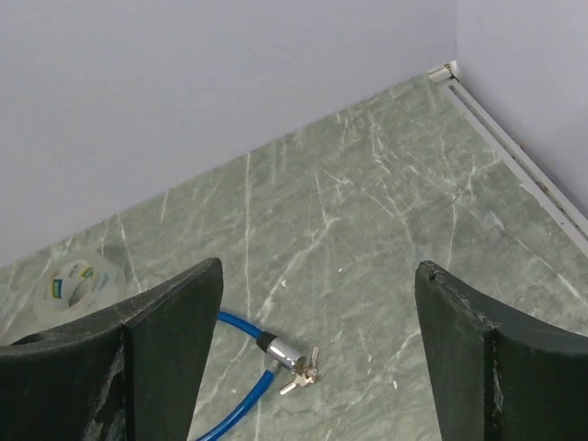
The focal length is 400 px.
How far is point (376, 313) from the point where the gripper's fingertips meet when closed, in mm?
347

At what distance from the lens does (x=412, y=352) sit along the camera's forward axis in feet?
1.429

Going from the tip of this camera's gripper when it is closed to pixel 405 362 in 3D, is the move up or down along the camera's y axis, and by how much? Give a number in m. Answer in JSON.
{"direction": "down", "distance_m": 0.140}

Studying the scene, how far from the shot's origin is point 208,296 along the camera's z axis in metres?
0.136

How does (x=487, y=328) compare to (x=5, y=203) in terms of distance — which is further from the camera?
(x=5, y=203)

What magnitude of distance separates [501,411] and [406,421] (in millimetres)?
383

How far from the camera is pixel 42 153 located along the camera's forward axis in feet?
1.937

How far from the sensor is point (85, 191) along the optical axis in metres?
0.656

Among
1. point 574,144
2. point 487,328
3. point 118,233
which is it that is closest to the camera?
point 487,328

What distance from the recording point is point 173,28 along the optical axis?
0.507 m

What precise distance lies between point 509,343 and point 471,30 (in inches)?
24.92

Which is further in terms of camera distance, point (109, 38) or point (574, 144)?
point (109, 38)

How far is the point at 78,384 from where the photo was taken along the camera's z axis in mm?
70

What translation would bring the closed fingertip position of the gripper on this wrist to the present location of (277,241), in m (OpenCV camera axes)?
(-0.031, 0.011, 0.422)

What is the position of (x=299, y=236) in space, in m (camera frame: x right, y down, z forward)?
(0.010, 0.022, 0.562)

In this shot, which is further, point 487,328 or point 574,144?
point 574,144

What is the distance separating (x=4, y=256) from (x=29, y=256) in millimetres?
36

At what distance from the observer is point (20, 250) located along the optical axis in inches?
27.90

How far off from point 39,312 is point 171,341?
633mm

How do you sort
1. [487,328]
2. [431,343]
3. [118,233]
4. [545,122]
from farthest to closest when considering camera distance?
[118,233] > [545,122] > [431,343] > [487,328]

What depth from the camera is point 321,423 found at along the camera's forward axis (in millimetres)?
429

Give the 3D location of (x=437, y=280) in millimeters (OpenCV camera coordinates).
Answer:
(42, 18, 113)

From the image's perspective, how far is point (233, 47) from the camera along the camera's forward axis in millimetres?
545

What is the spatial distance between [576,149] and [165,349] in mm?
528

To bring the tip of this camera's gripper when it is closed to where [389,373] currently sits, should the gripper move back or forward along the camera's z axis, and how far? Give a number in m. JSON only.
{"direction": "forward", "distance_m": 0.283}

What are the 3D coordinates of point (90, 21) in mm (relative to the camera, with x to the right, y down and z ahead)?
(-232, -229, 480)

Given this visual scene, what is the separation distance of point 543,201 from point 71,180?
671 mm
